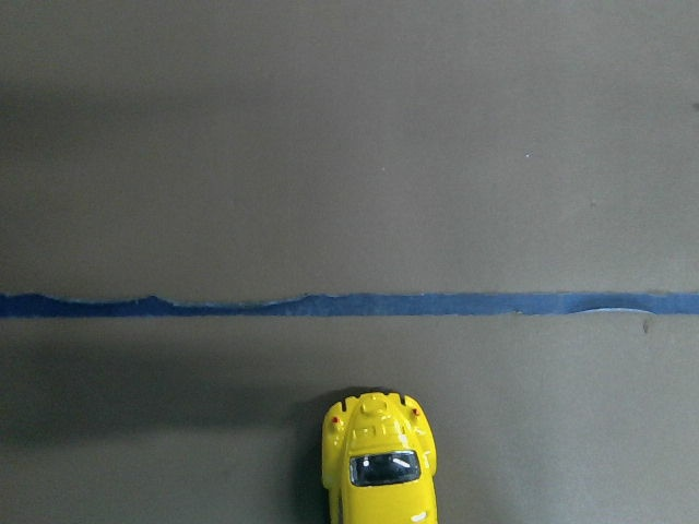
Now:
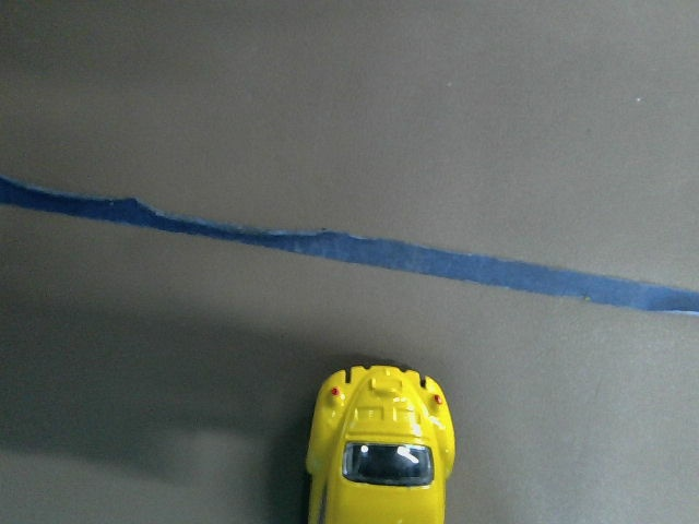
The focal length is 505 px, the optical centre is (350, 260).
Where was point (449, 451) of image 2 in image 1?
[431, 450]
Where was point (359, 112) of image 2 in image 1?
[319, 201]
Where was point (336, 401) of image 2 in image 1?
[338, 427]
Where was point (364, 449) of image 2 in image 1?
[365, 460]
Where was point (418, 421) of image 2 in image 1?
[403, 432]
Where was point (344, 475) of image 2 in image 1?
[352, 483]
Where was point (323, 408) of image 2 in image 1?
[329, 435]
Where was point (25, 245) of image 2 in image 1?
[72, 346]
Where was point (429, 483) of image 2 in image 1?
[418, 477]
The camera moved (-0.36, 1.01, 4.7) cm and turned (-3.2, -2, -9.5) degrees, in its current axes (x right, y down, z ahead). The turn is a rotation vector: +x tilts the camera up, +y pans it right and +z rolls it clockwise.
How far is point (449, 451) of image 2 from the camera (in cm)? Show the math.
In image 1: (431, 450)
Lens distortion: small
With the camera's turn undone = (431, 450) rotated by (3.2, 2, 9.5) degrees = (418, 431)
Shift in x = 418 − 449 = -31 px
Pixels from centre = 418 − 350 = 68 px
Depth = (focal length × move right − pixels from centre × move ahead) / shift = (505 × (-0.36) − 68 × 4.7) / (-31) = (-181.8 − 319.6) / (-31) = -501.4 / (-31) = 16.2 cm
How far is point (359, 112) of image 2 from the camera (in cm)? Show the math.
In image 1: (319, 201)
Lens distortion: small
With the camera's turn undone = (319, 201) rotated by (3.2, 2, 9.5) degrees = (349, 170)
Shift in y = 170 − 112 = 58 px
Pixels from centre = 170 − 260 = -90 px
Depth = (focal length × move down − pixels from centre × move ahead) / shift = (505 × 1.01 − (-90) × 4.7) / 58 = (510.05 − (-423)) / 58 = 933.05 / 58 = 16.1 cm
